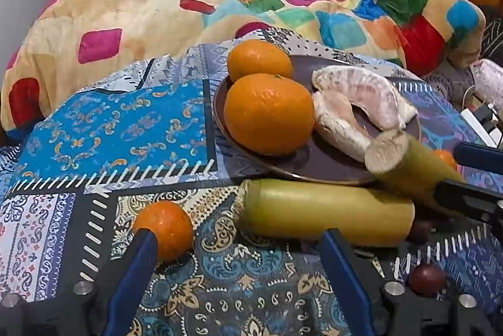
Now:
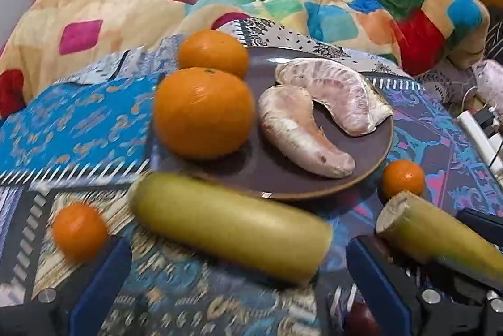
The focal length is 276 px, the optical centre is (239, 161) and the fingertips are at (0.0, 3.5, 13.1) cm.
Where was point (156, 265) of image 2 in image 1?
[243, 253]
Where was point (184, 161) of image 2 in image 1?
[257, 158]
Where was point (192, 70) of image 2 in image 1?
[261, 75]
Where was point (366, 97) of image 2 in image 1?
[395, 100]
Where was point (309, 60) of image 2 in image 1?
[341, 67]
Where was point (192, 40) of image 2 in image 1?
[242, 50]
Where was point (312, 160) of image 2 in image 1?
[367, 153]
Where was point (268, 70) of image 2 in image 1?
[307, 76]
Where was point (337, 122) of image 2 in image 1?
[373, 122]
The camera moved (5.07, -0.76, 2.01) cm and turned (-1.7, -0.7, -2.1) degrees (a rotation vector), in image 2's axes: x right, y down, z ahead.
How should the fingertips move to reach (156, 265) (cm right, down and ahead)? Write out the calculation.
In image 1: (243, 253)
Lens distortion: too large to triangulate
Depth by eye ≈ 14.7 cm
Right of the camera ≈ -4.9 cm
Down from the camera ≈ 6.1 cm
From the fingertips = (right, down, depth) - fingertips = (-4.9, 6.1, 14.7) - (0.0, 3.5, 13.1) = (-4.9, 2.6, 1.6) cm
Between the fingers? no
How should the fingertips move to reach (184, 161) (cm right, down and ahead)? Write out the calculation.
In image 1: (257, 158)
Lens distortion: small
Without the rotation = (257, 158) rotated by (1.7, 0.7, 2.1) degrees = (261, 151)
Disparity in x = 261 - 184 = 77 px
Pixels from centre = 261 - 239 = 22 px
Depth = (focal length · move right - pixels from centre · move ahead) / disparity = (276 · 5.07 - 22 · 2.01) / 77 = (1399.32 - 44.22) / 77 = 1355.1 / 77 = 17.6 cm
Right of the camera = (x - centre x) · depth / focal length = (184 - 239) · 17.6 / 276 = -3.5 cm
Down from the camera = (y - centre y) · depth / focal length = (161 - 161) · 17.6 / 276 = 0.0 cm
From the fingertips = (right, down, depth) - fingertips = (-3.5, 0.0, 17.6) - (0.0, 3.5, 13.1) = (-3.5, -3.5, 4.5) cm
Between the fingers? no
